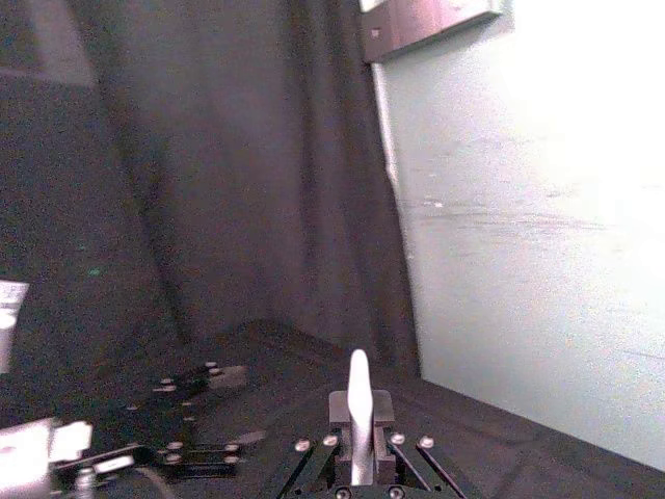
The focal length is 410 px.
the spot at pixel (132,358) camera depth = 74.0cm
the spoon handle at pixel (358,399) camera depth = 14.4cm
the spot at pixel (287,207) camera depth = 83.4cm
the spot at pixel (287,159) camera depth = 81.3cm
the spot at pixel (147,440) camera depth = 31.4cm
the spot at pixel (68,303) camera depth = 66.5cm
